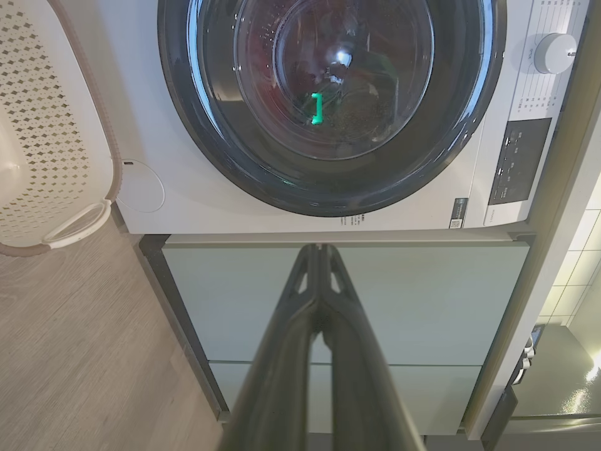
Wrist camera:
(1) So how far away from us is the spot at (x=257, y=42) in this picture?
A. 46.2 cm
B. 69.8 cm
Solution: A.
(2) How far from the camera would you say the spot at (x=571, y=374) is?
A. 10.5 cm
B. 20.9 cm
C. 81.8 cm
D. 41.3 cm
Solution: C.
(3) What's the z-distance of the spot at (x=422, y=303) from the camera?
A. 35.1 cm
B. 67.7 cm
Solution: B.
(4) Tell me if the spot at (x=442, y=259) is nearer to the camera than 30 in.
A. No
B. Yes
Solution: B.
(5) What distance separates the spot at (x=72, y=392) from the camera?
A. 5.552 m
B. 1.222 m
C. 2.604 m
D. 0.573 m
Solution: D.
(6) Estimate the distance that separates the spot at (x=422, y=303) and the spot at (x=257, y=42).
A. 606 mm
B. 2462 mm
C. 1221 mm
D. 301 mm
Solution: A.
